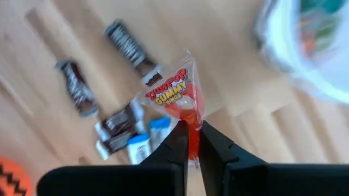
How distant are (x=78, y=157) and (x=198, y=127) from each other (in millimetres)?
258

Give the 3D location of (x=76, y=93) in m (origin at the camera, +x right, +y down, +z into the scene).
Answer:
(-0.138, -0.007, 0.240)

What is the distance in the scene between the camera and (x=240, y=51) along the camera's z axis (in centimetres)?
24.0

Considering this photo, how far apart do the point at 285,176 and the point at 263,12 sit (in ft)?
0.67

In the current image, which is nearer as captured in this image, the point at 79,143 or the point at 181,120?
the point at 181,120

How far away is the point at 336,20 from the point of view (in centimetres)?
18.9

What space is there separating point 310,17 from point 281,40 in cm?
7.9

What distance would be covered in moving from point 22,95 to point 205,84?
268 mm

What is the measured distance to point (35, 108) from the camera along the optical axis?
0.26 metres

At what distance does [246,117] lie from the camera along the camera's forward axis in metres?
0.26

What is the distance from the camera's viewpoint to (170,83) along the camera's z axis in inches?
4.71

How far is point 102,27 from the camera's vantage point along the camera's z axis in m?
0.23

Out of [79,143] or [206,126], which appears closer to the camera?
[206,126]

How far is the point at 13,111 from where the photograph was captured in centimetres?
26.2

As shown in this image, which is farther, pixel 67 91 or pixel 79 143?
pixel 79 143

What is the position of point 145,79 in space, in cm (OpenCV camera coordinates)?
(-4.4, -2.6, 24.5)

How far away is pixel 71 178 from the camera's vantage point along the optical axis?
0.04m
